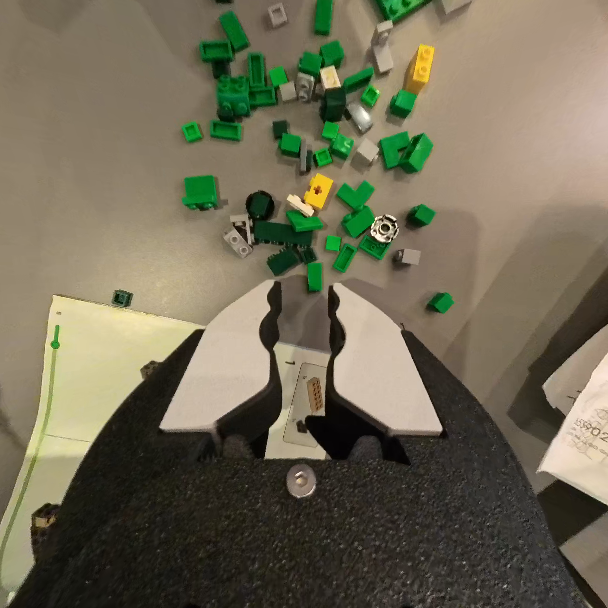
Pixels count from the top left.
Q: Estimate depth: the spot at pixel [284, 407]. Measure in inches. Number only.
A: 6.4
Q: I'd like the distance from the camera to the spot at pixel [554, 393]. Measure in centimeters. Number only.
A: 15.1
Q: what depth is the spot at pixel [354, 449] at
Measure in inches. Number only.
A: 2.3
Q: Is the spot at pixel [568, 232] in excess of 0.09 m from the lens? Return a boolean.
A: True
